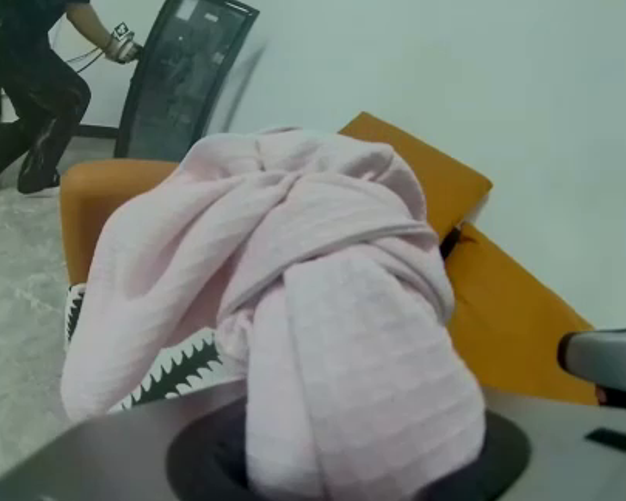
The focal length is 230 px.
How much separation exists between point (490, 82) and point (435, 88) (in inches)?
6.17

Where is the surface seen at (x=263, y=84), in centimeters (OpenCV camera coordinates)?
(-23.9, -73.2, 91.8)

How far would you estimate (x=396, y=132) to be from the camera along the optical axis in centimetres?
50.1

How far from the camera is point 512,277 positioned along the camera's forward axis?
0.332 metres

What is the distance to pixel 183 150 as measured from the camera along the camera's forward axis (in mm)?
1018

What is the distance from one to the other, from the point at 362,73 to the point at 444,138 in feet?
1.188

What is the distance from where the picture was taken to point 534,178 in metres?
0.410

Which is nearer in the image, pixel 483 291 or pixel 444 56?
pixel 483 291

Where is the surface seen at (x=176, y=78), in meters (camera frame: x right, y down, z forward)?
(-0.616, -0.742, 0.837)

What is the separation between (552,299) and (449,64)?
67.0 centimetres

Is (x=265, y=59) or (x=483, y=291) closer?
(x=483, y=291)

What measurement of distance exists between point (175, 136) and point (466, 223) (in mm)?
1209

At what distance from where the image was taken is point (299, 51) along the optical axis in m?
0.789

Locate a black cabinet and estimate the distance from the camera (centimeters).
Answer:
(183, 70), 82.5 centimeters

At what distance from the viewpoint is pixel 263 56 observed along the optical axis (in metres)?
0.904

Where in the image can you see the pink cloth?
(308, 277)

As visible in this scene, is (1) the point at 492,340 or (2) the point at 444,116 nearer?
(1) the point at 492,340

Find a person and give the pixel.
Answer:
(37,47)

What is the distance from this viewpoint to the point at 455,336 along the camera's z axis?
1.047ft

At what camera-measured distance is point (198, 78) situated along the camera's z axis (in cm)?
86.4
